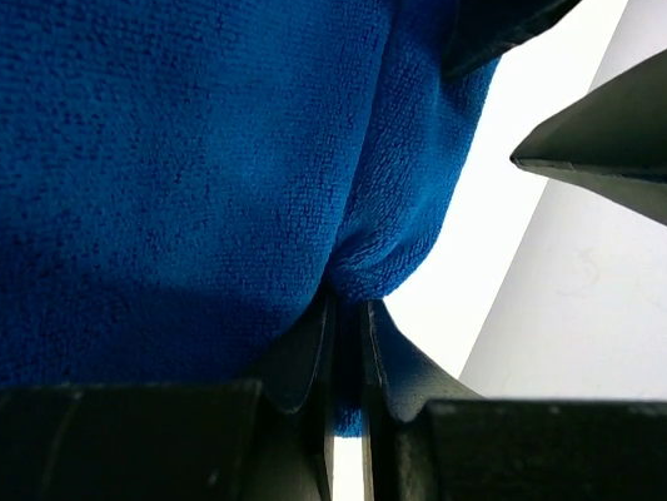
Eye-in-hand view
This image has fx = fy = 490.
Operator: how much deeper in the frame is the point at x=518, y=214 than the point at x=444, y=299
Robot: About 122 mm.
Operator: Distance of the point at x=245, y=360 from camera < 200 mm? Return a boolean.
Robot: True
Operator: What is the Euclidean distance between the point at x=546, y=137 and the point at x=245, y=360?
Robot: About 88 mm, straight-line.
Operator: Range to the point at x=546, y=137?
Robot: That's 113 mm.
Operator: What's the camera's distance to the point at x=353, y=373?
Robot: The depth is 126 mm.
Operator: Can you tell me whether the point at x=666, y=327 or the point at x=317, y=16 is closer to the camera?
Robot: It looks like the point at x=317, y=16 is nearer.
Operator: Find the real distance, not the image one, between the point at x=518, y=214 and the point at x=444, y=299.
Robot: Somewhere around 172 mm.
